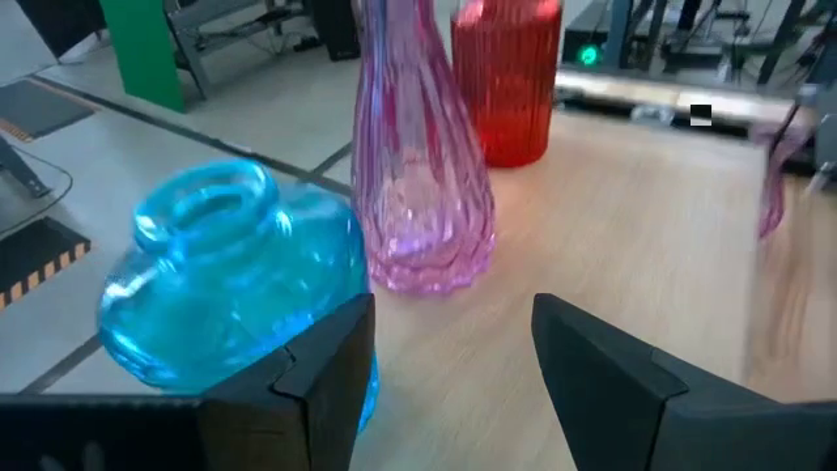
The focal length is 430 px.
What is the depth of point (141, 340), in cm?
9.4
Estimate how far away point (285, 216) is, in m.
0.106
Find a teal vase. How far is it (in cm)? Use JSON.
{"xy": [237, 295], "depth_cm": 9.7}
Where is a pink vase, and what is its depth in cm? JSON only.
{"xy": [419, 185], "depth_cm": 17.3}
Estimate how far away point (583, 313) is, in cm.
9.2
